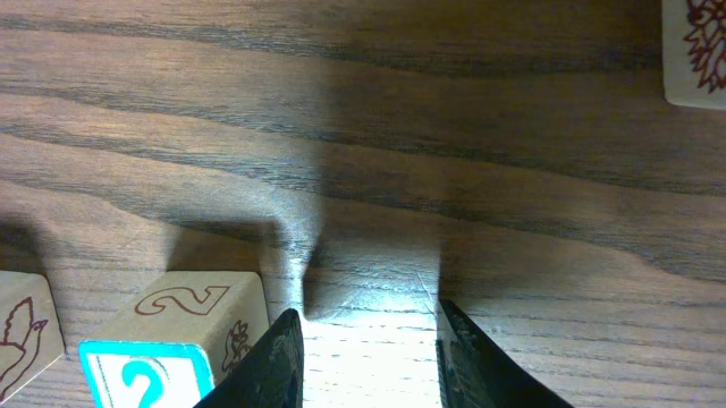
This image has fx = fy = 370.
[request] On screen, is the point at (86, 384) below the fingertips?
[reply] Yes.
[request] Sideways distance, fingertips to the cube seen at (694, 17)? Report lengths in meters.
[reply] 0.059 meters right.
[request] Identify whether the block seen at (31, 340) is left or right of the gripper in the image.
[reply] Left.
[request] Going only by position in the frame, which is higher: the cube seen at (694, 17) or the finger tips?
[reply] The cube seen at (694, 17).
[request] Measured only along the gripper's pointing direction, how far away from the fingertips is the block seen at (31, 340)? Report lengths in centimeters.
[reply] Approx. 0.7 centimeters.
